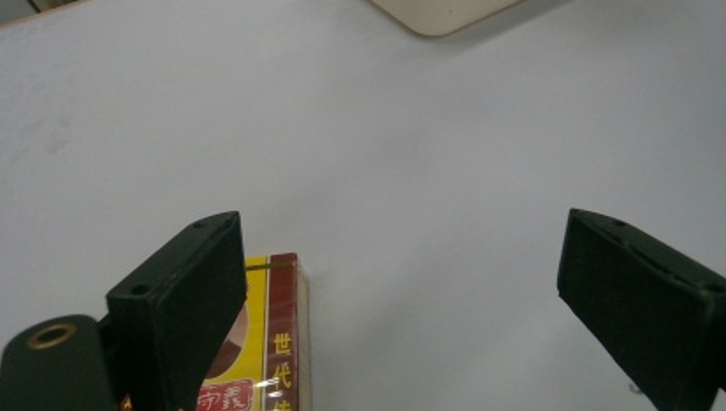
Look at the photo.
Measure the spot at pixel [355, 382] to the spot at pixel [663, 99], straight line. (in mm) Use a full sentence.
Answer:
The straight-line distance between the spot at pixel [355, 382] and the spot at pixel [663, 99] is 230 mm.
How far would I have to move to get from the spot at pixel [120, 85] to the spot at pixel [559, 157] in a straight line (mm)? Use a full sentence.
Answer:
distance from the spot at pixel [120, 85] to the spot at pixel [559, 157] is roughly 283 mm
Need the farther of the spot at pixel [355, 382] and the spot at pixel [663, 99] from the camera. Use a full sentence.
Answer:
Between the spot at pixel [355, 382] and the spot at pixel [663, 99], the object deeper in the scene is the spot at pixel [663, 99].
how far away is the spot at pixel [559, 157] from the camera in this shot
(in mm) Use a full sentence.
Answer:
By my estimate, the spot at pixel [559, 157] is 198 mm from the camera.
